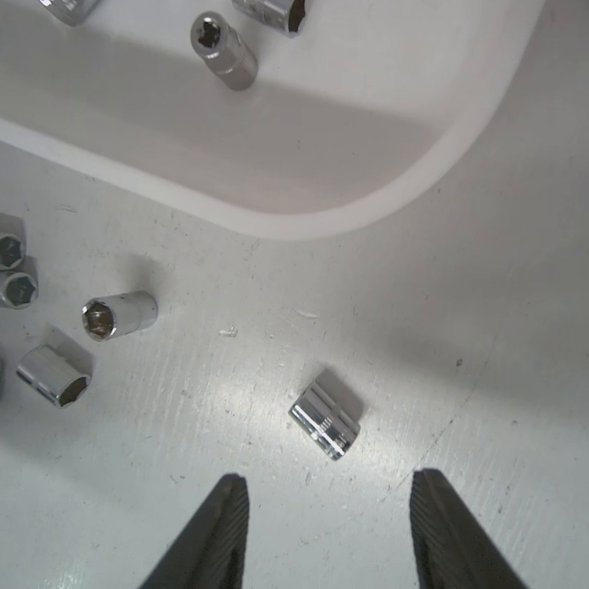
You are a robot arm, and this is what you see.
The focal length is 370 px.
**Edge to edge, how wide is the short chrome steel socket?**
17 mm

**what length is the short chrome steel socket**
27 mm

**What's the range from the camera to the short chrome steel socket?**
151 mm

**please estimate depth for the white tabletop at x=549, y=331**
133 mm

